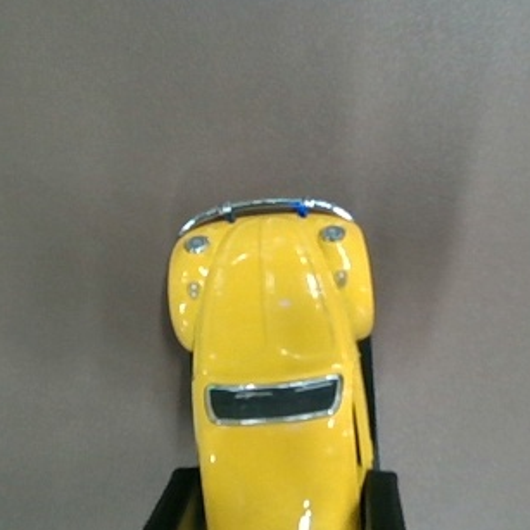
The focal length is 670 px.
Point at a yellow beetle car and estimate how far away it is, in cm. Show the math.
Location: (273, 403)
Endpoints: (195, 424), (370, 407)
Size in the image = √((370 − 195)² + (424 − 407)²) = 176 px
Physical size ≈ 3.7 cm
Depth = focal length × physical size / size in the image = 670 × 3.7 / 176 = 14.1 cm
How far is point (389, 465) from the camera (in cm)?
17.4
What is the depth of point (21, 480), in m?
0.169
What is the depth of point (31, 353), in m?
0.163
